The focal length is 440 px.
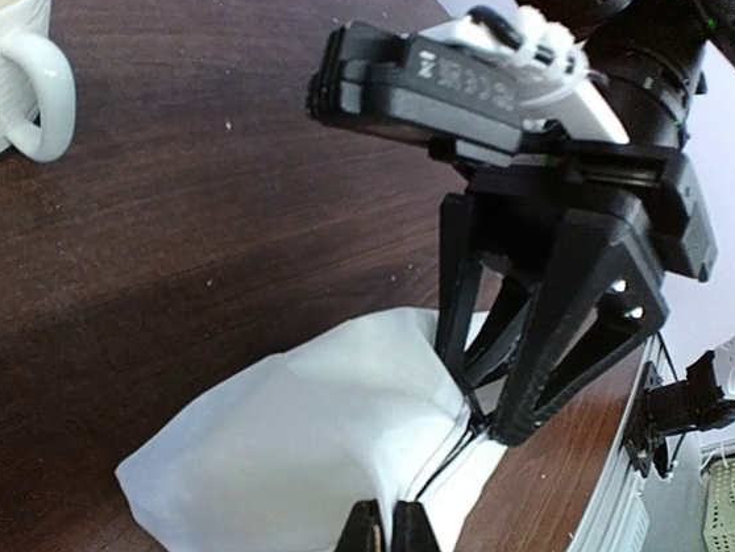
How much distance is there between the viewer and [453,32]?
9.4cm

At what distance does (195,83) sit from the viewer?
10.50 inches

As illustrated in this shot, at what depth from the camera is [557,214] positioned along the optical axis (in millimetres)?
130

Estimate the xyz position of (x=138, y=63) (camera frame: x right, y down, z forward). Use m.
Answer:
(-0.150, -0.140, 0.243)

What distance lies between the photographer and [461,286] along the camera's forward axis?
0.520 ft

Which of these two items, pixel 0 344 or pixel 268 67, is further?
pixel 268 67

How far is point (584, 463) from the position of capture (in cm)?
36.4

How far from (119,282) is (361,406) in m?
0.14

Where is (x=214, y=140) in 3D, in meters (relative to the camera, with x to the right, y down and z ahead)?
(-0.096, -0.085, 0.258)

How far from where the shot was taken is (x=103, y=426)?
0.16 meters

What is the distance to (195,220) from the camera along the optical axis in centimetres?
22.9

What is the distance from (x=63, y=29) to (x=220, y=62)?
4.64 inches

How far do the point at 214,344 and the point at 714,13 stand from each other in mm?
267

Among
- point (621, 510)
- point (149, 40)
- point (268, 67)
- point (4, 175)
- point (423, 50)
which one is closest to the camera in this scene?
point (423, 50)

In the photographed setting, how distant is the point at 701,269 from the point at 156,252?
238 mm

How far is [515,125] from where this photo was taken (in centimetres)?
10.8

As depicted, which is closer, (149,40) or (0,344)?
(0,344)

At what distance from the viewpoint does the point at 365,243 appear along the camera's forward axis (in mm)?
302

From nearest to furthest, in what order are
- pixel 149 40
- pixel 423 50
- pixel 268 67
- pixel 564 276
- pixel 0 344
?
pixel 423 50
pixel 564 276
pixel 0 344
pixel 149 40
pixel 268 67

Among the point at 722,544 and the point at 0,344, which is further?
the point at 722,544

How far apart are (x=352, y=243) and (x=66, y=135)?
18.7 centimetres

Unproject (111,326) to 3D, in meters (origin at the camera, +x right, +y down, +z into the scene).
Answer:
(-0.118, 0.022, 0.180)

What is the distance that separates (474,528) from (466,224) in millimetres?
214
